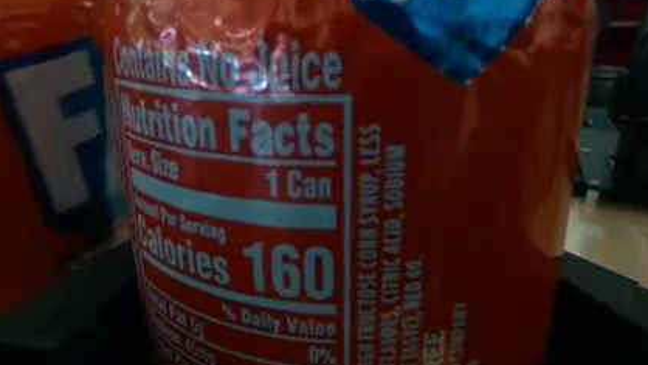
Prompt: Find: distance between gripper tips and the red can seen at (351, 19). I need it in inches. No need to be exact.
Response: 3 inches

